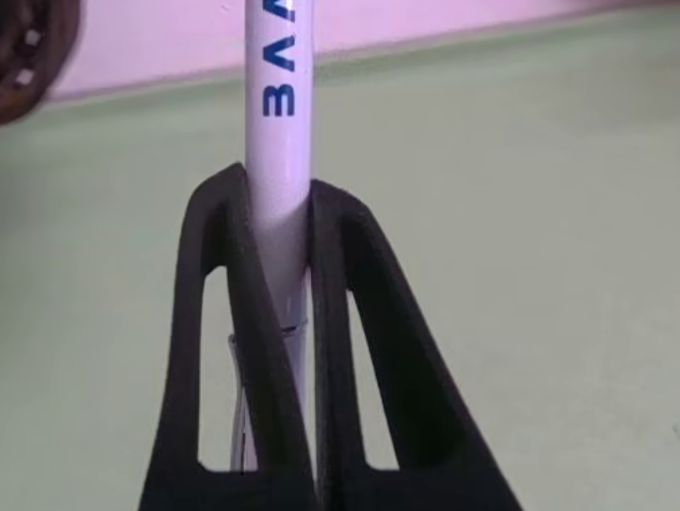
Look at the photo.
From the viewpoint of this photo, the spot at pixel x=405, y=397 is 9.6 cm away.
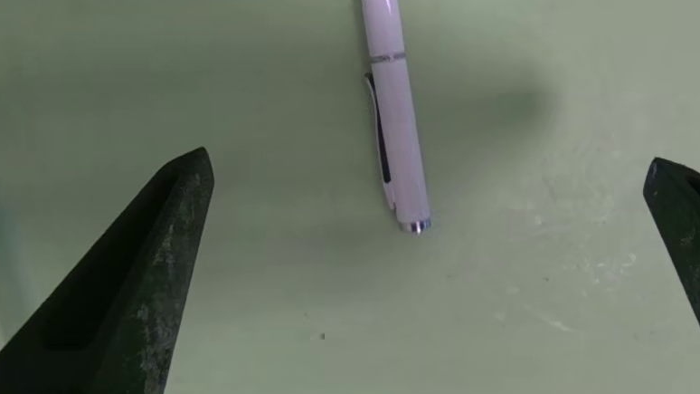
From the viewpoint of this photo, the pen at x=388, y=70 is 14.7 cm away.
